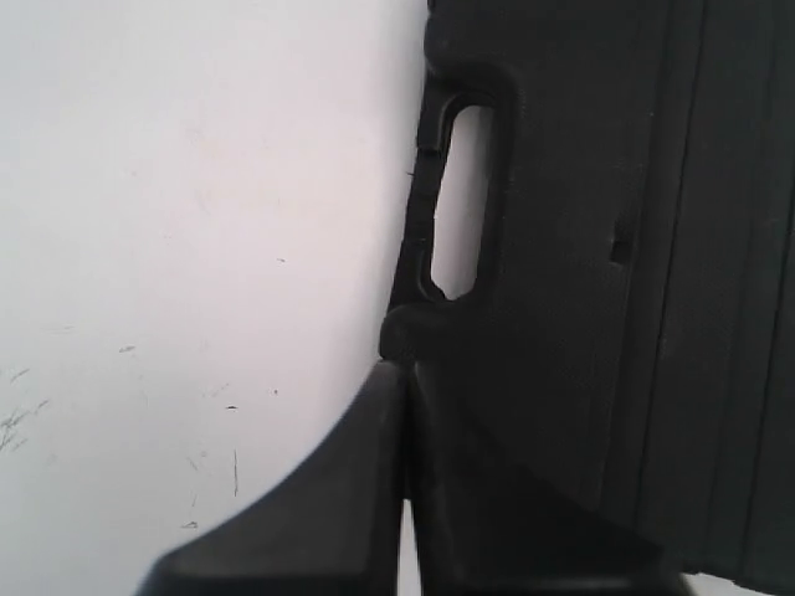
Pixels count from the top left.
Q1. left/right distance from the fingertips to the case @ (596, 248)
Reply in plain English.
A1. It's 3.1 inches to the right.

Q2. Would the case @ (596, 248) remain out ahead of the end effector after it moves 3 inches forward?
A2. yes

